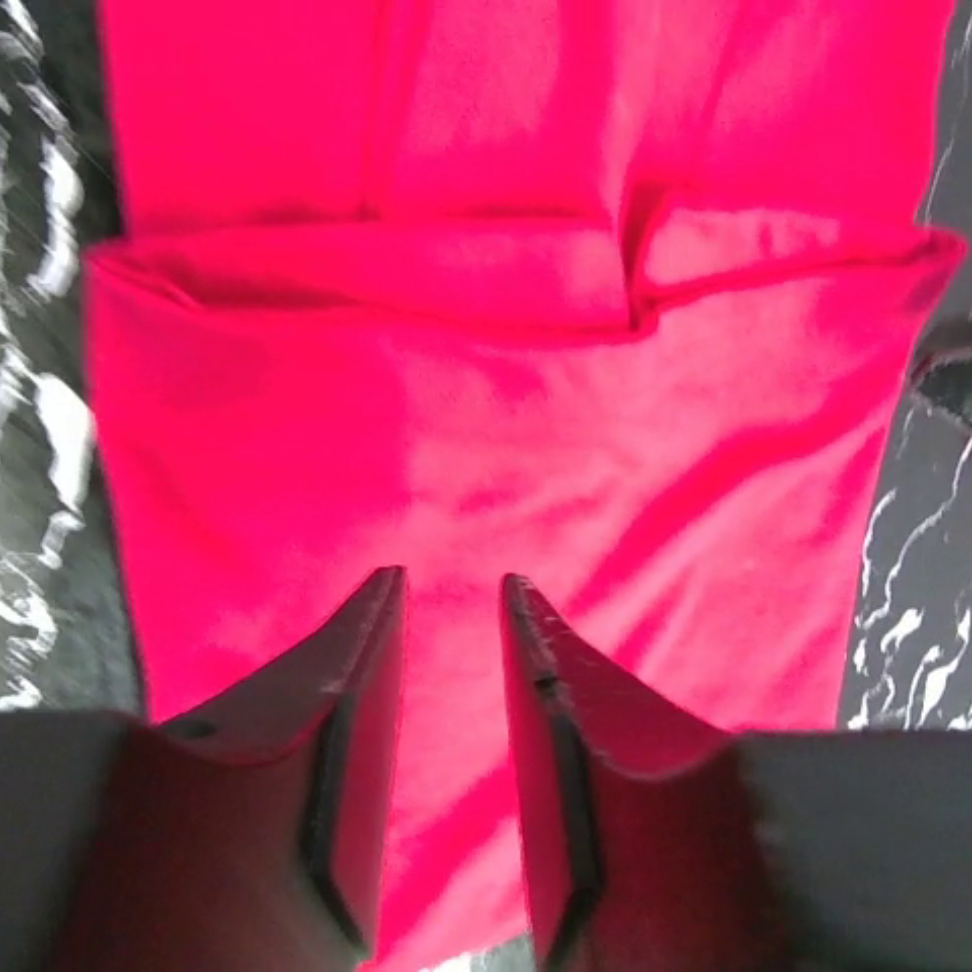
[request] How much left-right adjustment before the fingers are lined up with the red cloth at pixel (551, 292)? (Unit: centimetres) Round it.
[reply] right: 2
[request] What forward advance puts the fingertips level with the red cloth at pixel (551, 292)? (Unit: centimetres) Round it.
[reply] 6
